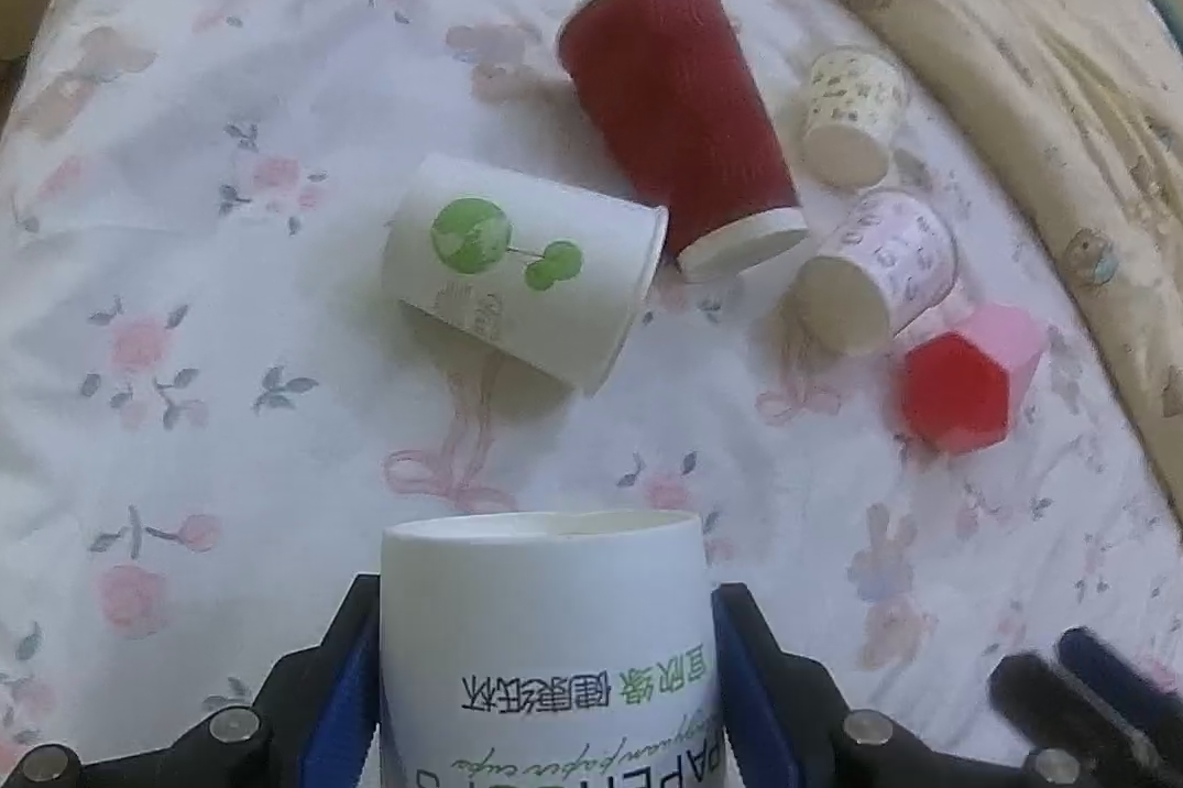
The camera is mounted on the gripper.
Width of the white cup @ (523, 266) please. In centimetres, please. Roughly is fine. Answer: 6 cm
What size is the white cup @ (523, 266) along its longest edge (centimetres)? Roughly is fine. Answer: 8 cm
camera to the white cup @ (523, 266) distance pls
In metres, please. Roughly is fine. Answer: 0.20 m
